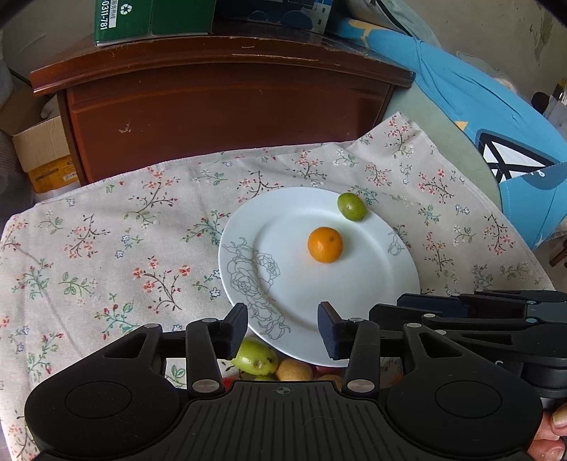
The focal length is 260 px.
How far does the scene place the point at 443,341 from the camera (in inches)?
3.00

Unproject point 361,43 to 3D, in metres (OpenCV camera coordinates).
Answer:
(0.145, -0.380, 0.379)

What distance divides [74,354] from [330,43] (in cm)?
46.2

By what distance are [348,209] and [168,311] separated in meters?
0.215

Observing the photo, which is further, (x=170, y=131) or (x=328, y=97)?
(x=328, y=97)

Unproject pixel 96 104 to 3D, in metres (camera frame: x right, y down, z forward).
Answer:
(-0.191, -0.143, 0.190)

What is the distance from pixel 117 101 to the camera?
20.1 cm

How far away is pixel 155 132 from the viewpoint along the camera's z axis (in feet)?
0.834

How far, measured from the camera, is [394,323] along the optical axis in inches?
6.29

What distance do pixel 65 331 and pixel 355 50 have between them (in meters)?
0.474

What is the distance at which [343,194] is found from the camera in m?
0.303

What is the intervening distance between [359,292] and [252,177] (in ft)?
0.584

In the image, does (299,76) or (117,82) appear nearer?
(117,82)

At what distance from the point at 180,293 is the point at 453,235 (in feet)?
1.188

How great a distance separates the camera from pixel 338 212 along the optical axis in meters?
0.305

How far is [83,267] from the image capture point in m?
0.202

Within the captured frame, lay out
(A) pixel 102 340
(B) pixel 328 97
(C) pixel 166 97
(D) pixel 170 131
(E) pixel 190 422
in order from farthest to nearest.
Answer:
(B) pixel 328 97, (D) pixel 170 131, (C) pixel 166 97, (A) pixel 102 340, (E) pixel 190 422

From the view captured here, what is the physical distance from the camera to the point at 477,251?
30.0 cm

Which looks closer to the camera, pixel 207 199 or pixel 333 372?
pixel 333 372

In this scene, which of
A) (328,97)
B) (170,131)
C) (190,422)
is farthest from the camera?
(328,97)

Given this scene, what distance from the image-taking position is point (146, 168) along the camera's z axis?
0.282 m

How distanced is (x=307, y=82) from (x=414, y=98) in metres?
0.187

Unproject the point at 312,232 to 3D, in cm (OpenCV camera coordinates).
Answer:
(2.7, -1.2, 25.9)
